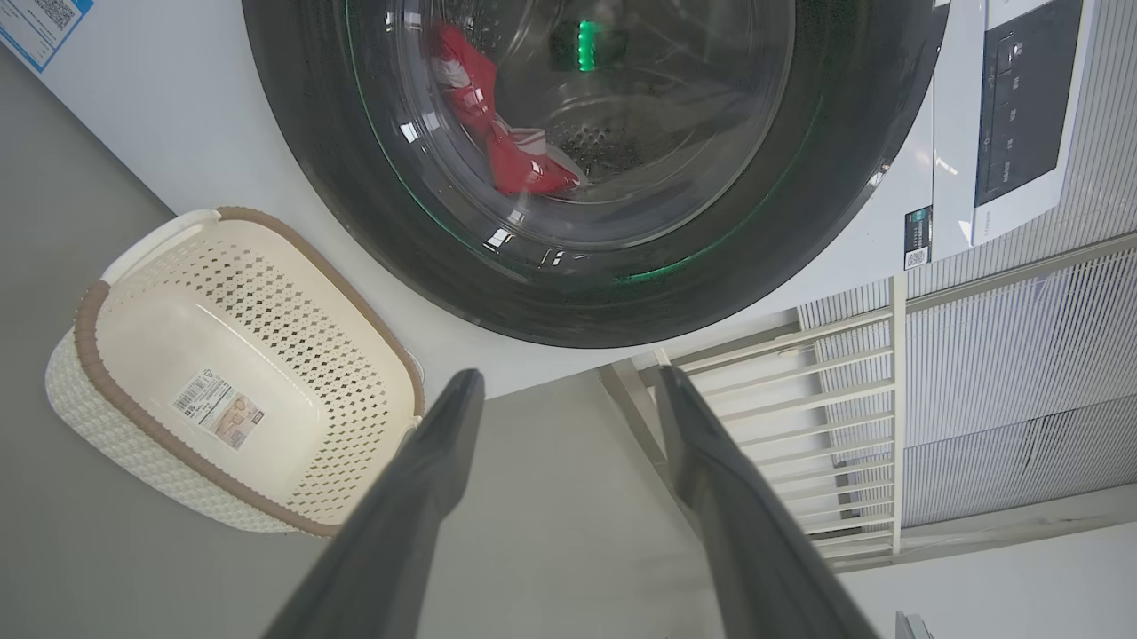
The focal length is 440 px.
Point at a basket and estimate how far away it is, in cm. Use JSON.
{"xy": [234, 382], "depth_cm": 48.1}
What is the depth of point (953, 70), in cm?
32.6
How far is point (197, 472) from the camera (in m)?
0.322
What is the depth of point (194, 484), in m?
0.337
